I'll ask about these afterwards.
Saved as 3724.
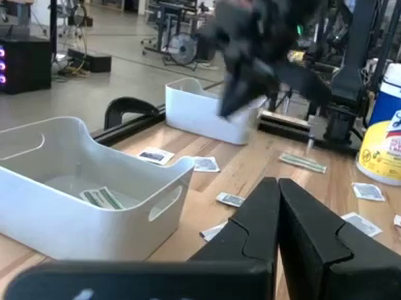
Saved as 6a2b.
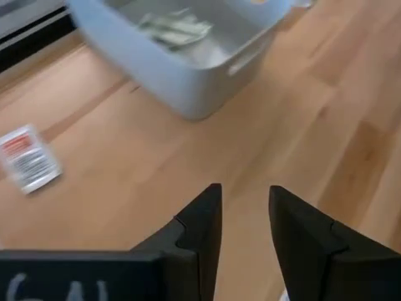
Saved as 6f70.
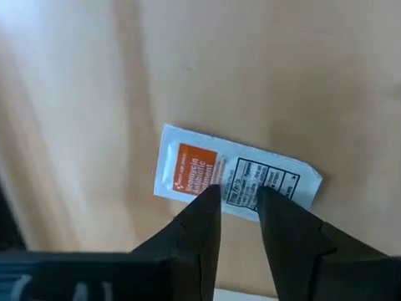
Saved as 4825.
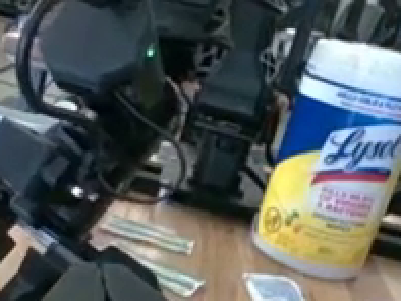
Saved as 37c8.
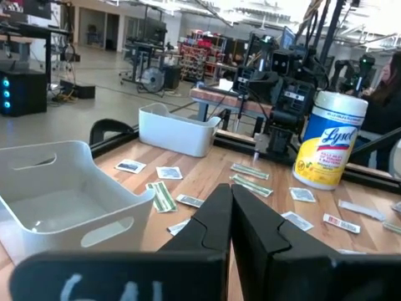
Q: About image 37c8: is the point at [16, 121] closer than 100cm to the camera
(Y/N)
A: N
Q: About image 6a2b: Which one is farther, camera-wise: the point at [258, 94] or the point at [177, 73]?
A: The point at [258, 94].
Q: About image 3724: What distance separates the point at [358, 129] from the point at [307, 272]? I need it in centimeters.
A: About 74.7cm apart.
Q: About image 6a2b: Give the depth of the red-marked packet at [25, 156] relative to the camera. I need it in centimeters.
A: About 24.3cm.
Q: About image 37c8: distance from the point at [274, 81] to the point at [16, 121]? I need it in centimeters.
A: They're about 319.7cm apart.
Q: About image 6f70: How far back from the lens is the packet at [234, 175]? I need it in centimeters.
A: Maybe 9.9cm.
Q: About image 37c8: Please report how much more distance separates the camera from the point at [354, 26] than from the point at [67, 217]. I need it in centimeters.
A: The point at [354, 26] is 360.1cm farther back.
